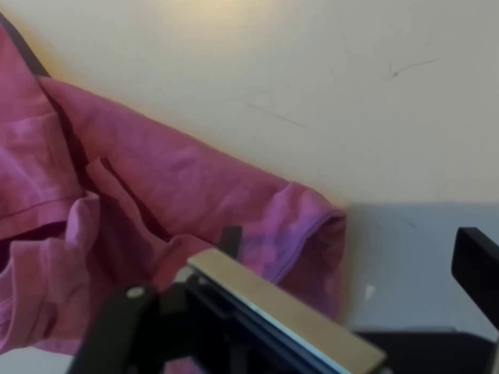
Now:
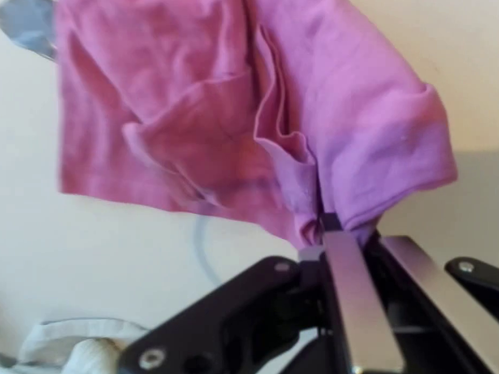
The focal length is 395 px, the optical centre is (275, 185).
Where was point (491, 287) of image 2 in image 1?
on the gripper
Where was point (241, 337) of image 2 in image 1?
on the gripper
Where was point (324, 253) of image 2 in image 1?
on the gripper
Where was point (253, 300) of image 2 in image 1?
on the gripper
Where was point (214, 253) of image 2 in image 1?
out of view
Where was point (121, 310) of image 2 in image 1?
out of view
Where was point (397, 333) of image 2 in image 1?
on the gripper
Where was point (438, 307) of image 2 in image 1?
on the gripper
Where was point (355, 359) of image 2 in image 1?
on the gripper
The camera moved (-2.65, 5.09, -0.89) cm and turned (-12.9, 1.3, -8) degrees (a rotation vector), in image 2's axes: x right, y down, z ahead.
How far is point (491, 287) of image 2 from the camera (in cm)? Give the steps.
Same point in image 1: it moves with the camera, so can't triangulate
Depth ≈ 11.3 cm
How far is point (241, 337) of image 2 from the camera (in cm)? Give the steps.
Same point in image 1: it moves with the camera, so can't triangulate
Depth ≈ 9.8 cm
